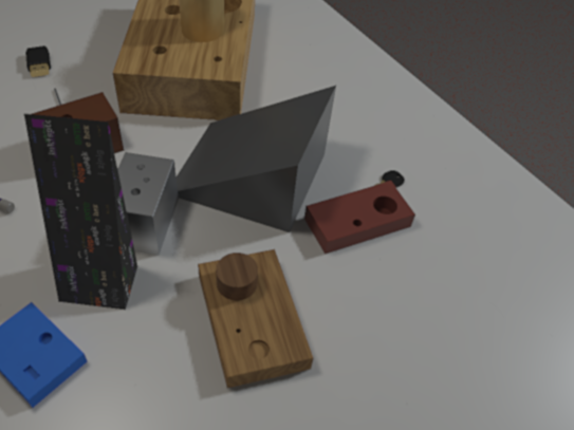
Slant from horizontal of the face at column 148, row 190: 0°
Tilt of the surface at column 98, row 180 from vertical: 15°
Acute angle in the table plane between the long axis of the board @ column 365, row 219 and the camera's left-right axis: 24°
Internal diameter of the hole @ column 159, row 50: 0.6 inches
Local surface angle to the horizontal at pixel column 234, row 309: 0°
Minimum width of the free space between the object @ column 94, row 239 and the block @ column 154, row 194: 0.6 inches
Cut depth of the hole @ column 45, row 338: 0.3 inches
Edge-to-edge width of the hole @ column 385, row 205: 0.9 inches
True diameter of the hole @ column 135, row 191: 0.3 inches
